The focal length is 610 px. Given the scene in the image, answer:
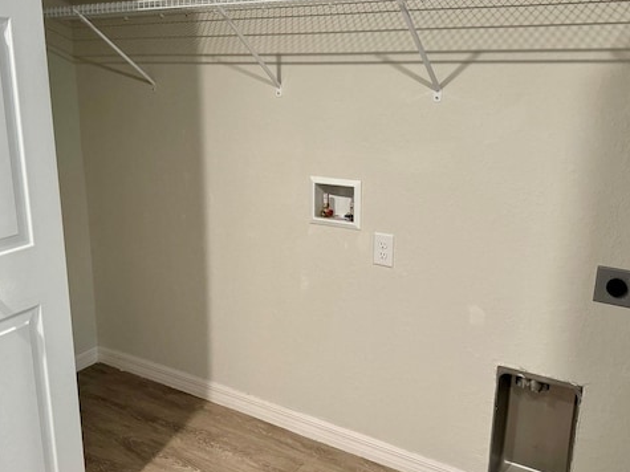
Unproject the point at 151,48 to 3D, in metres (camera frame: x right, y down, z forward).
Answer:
(-0.68, -0.78, 2.48)

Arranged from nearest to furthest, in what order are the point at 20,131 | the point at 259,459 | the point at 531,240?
the point at 20,131
the point at 531,240
the point at 259,459

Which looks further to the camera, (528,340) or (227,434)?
(227,434)

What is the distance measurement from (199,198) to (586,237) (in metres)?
1.48

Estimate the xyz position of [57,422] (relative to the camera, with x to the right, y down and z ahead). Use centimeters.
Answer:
(-79, 57, 186)

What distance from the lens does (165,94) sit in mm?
2494

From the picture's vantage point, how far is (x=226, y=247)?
2.53 meters

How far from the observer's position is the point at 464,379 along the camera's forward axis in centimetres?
212

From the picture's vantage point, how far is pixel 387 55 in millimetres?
1983

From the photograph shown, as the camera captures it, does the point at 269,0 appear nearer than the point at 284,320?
Yes

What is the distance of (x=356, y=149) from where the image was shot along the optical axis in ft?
6.93

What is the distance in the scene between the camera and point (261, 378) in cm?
260

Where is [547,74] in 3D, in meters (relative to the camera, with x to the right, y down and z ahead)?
(0.67, -0.46, 1.76)

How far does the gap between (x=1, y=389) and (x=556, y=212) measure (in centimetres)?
167

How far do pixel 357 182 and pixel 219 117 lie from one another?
645mm

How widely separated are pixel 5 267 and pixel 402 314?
129cm

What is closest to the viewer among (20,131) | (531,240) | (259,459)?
(20,131)

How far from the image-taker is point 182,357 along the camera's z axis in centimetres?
282

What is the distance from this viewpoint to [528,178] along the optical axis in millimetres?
1847

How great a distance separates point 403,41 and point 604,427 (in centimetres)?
135

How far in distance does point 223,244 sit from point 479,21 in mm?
1315

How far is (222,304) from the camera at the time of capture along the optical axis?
8.58ft

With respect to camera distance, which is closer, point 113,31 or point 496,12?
point 496,12
